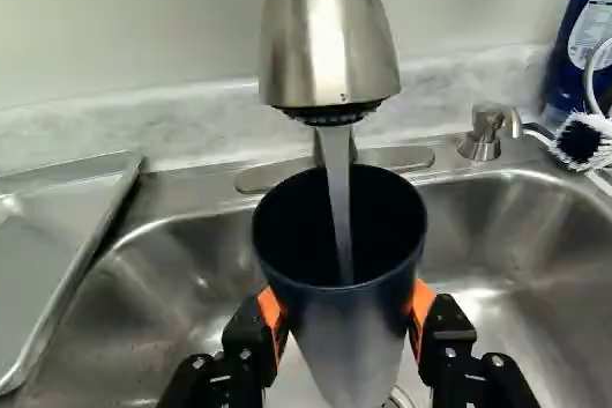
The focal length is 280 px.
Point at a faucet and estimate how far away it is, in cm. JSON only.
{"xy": [479, 145], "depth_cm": 35.3}
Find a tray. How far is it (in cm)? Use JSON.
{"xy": [36, 222], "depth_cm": 34.3}
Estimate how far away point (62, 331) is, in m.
0.231
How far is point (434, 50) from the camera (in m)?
0.371
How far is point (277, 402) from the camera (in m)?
0.335
